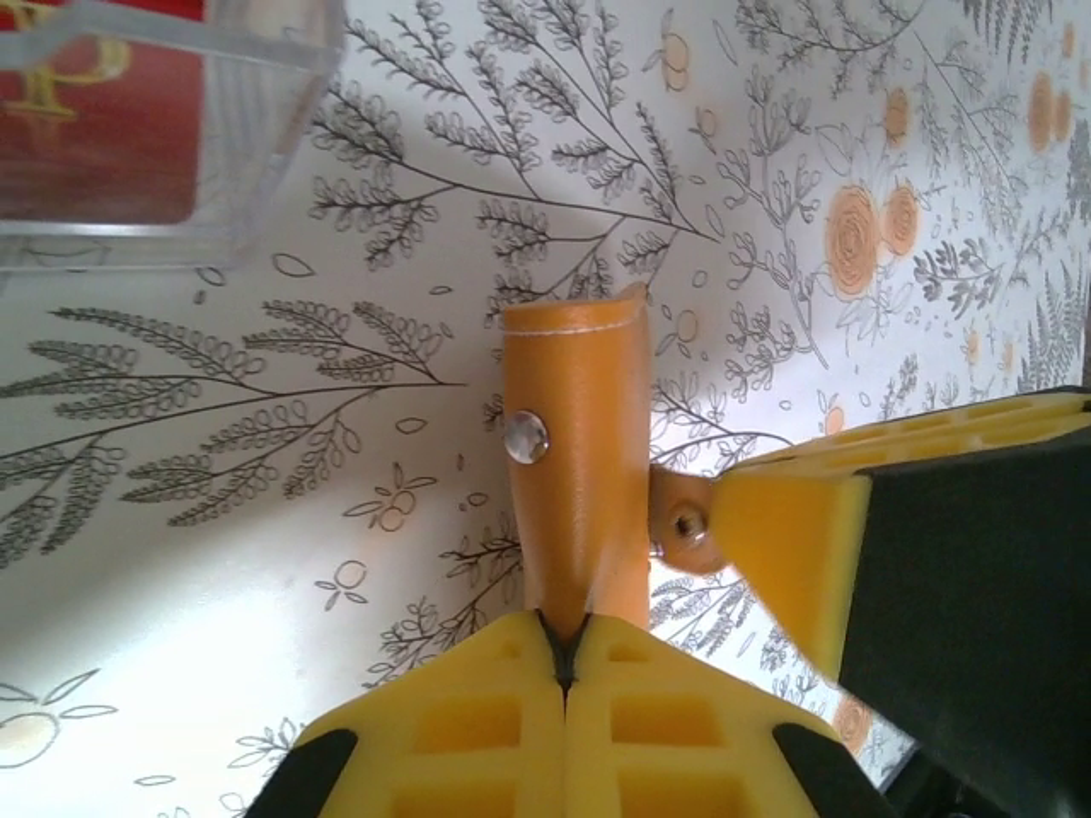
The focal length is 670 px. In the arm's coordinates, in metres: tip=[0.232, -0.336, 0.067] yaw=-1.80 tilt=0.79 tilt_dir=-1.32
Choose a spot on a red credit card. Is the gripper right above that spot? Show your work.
Red credit card: pixel (99, 120)
Spot straight below the gripper: (391, 563)
Offset right in the image ≈ -0.046 m
Offset up in the image ≈ 0.071 m
Image right, in the arm's axes = (cos(yaw), sin(yaw)) = (cos(-1.80), sin(-1.80)) = (-0.227, -0.974)
Image up, in the arm's axes = (-sin(yaw), cos(yaw)) = (0.974, -0.227)
Move = offset right × image right + offset up × image up = -0.046 × (-0.227, -0.974) + 0.071 × (0.974, -0.227) = (0.080, 0.029) m
Target = tip + move = (0.232, -0.336) + (0.080, 0.029) = (0.312, -0.307) m
Distance to move = √(0.080² + 0.029²) = 0.085 m
Lined up (within 0.02 m)? 0.085 ≥ 0.02, so no
